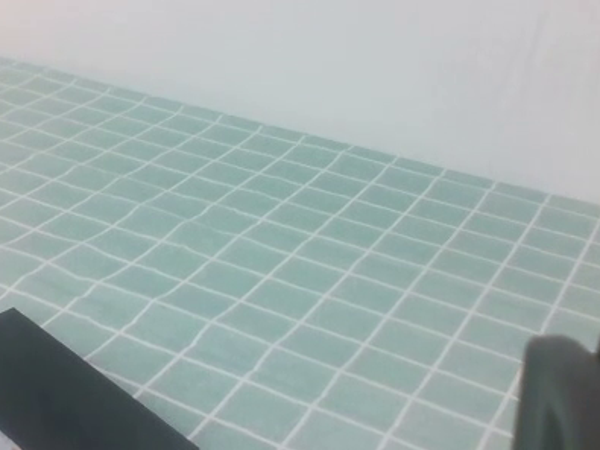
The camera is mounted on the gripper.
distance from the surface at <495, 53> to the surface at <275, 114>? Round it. Estimated: 25 centimetres.
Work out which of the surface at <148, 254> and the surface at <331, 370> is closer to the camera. The surface at <331, 370>, by the look of it.
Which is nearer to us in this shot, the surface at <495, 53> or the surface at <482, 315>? The surface at <482, 315>.
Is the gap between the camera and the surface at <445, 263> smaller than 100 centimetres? Yes.
